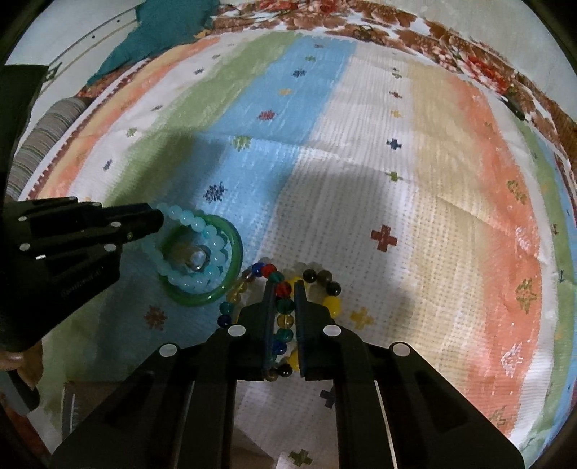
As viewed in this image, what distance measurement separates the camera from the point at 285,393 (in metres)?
0.118

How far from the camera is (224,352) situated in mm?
66

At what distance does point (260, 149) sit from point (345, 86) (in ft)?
0.526

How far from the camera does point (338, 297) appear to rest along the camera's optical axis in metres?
0.139

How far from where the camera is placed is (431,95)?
237mm

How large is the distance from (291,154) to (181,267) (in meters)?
0.134

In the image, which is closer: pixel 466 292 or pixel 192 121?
pixel 466 292

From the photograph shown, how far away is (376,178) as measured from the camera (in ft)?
0.560

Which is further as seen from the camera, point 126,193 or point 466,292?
point 126,193

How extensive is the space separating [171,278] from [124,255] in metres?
0.064

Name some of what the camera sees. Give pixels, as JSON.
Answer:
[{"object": "multicoloured bead bracelet", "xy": [285, 307]}]

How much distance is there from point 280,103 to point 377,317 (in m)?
0.240

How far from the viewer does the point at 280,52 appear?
29.8 centimetres

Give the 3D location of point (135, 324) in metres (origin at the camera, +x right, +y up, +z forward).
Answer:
(-0.125, -0.073, 0.139)

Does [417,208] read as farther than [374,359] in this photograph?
Yes

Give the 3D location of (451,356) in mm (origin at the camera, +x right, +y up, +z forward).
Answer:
(124, -92, 115)

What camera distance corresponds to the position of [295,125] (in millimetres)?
209

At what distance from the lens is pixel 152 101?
26.6 centimetres
